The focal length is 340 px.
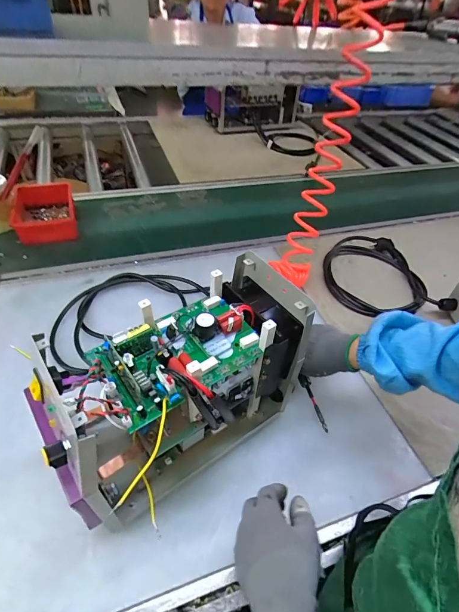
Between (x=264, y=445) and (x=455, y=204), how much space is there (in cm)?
102.0

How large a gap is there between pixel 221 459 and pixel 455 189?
1190 mm

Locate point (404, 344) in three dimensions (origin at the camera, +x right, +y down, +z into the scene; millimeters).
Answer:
(223, 49, 430)

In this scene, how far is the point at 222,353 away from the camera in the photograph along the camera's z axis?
0.397 meters

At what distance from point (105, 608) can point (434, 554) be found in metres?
0.366

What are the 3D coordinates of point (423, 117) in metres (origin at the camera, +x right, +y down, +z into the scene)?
(0.974, -0.945, 1.737)

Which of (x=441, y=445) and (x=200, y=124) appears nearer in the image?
(x=441, y=445)

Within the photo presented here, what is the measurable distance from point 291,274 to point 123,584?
1.932 feet

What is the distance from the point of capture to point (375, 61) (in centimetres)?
67.7

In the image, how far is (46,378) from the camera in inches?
14.07

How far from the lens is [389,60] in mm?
674

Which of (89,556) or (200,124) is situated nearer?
(89,556)

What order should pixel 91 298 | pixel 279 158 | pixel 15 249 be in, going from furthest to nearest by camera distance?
pixel 279 158 > pixel 15 249 > pixel 91 298

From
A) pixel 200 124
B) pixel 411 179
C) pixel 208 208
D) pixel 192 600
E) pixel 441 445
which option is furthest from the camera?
pixel 200 124

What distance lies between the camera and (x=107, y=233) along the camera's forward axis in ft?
3.031

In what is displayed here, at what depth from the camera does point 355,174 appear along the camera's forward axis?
4.069ft

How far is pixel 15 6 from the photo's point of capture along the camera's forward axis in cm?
53.0

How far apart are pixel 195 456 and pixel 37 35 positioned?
67.9 cm

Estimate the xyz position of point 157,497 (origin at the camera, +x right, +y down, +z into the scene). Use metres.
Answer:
(-0.094, 0.250, 0.440)

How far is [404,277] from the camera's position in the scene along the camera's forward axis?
82.7cm

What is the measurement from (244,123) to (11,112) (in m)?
0.947

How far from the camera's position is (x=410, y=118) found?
172.6 cm

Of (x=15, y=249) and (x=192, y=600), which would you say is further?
(x=15, y=249)
